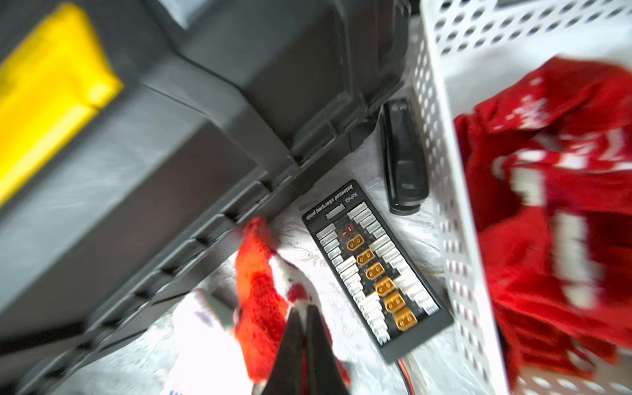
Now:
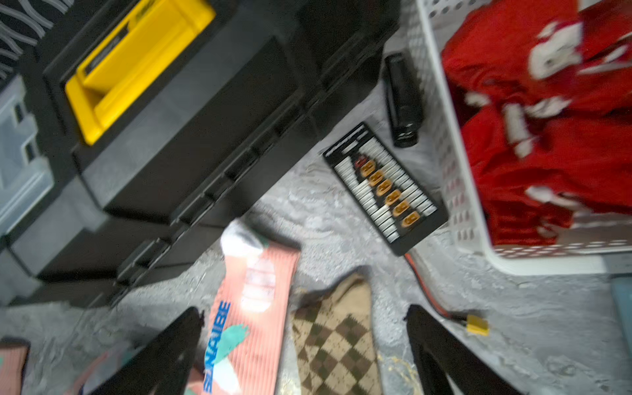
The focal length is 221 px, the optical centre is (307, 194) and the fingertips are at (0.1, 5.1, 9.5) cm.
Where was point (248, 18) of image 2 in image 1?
[167, 94]
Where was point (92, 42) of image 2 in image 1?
out of view
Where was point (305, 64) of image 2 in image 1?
[265, 143]
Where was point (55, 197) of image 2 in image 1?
out of view
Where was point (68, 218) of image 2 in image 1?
out of view
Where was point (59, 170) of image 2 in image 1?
out of view
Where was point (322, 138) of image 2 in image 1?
[303, 193]
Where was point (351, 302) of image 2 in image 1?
out of view
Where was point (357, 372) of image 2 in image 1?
out of view
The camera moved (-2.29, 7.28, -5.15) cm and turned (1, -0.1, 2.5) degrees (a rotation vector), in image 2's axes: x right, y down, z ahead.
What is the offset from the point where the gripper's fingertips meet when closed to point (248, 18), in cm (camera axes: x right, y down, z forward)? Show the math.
Match in image 1: (167, 94)
Lens distortion: small, but non-square pixels can throw off triangulation
Depth by eye ≈ 14.5 cm
Right of the camera ≈ -3.9 cm
Down from the camera ≈ -10.7 cm
From the fingertips = (right, down, depth) - fingertips = (-3.9, -10.7, 14.5) - (0.1, 5.1, 9.5) = (-4.0, -15.8, 5.0) cm
Between the fingers? no
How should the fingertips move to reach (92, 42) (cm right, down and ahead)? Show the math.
Match in image 1: out of view, so can't triangulate
Depth by eye ≈ 18.0 cm
Right of the camera ≈ -17.5 cm
Down from the camera ≈ -11.5 cm
From the fingertips = (right, down, depth) - fingertips = (-17.5, -11.5, 18.0) - (0.1, 5.1, 9.5) = (-17.6, -16.6, 8.5) cm
Between the fingers? no
